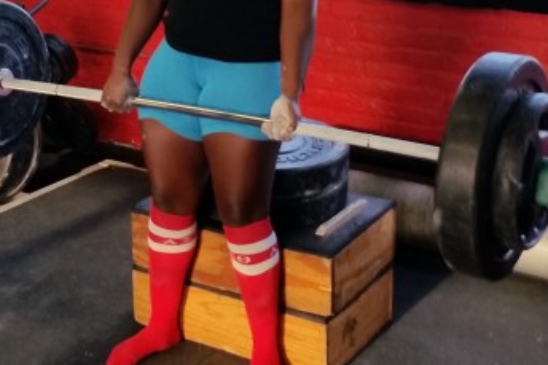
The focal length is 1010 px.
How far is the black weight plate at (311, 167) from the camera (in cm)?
223.8
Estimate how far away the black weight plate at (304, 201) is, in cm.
222.9
